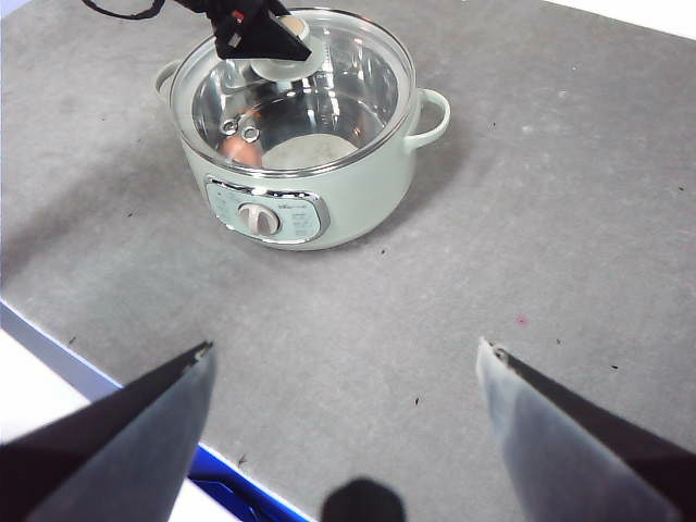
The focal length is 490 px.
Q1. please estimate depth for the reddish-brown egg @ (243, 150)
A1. Close to 52.1 cm.

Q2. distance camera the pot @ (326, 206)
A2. About 45.0 cm.

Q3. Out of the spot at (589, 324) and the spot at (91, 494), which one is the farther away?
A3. The farther one is the spot at (589, 324).

